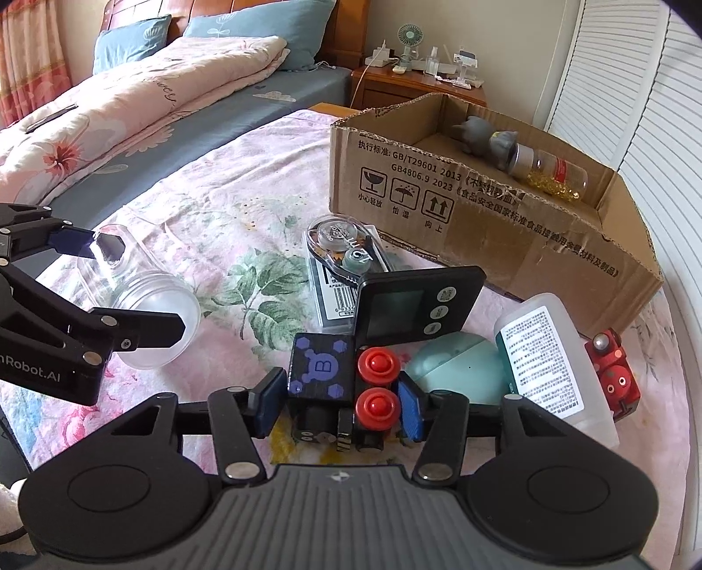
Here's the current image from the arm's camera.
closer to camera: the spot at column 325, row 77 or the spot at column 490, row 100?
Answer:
the spot at column 325, row 77
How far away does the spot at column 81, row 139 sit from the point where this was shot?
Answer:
0.415m
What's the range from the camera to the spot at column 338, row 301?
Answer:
0.190m
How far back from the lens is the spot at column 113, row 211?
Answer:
0.393m
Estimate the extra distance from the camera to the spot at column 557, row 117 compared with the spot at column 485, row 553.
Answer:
0.917m
